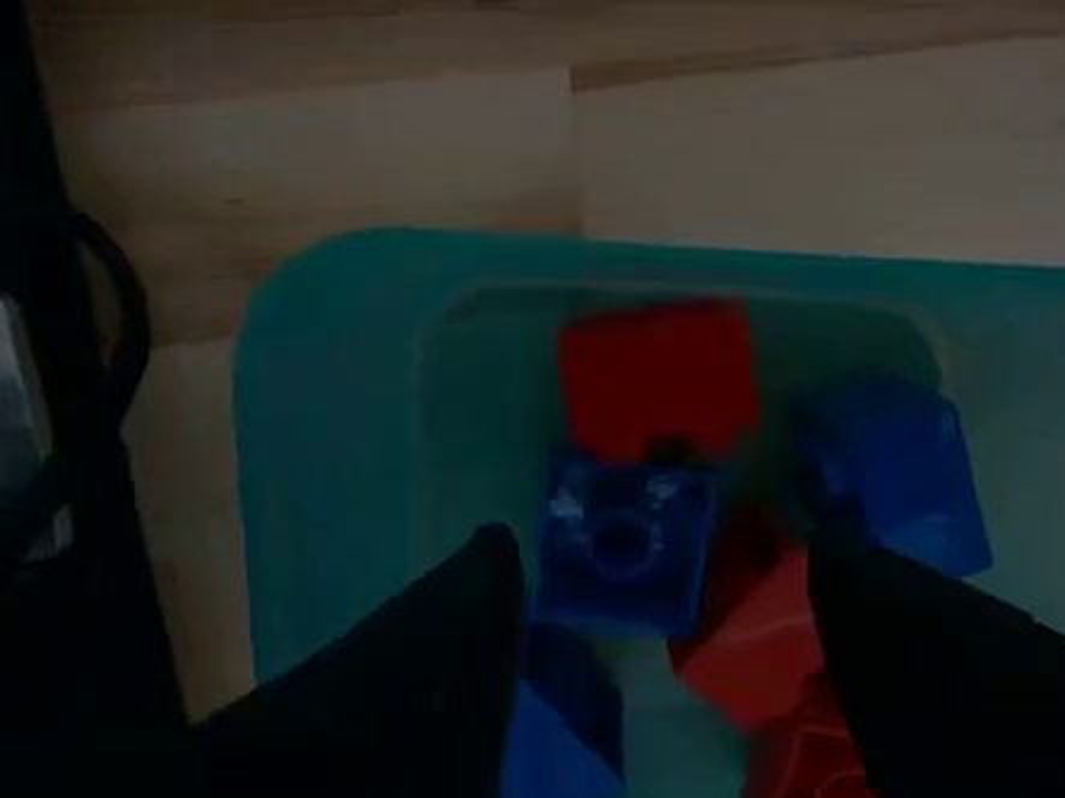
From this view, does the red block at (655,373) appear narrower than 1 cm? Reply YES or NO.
NO

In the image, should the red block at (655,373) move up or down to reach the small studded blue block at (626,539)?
down

